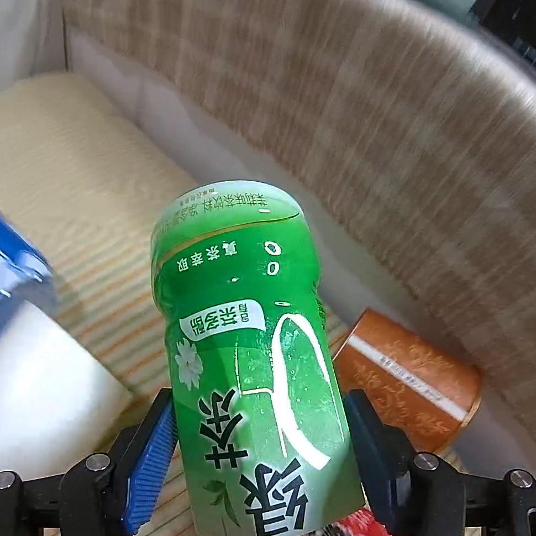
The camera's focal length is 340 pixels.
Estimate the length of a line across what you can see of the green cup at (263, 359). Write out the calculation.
Real size ≈ 5.2 cm
Edge pixels: (170, 377), (327, 347)
Size in the image = √((327 - 170)² + (377 - 347)²) = 160 px
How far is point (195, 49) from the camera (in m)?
0.205
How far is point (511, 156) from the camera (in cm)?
11.4
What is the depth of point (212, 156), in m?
0.275
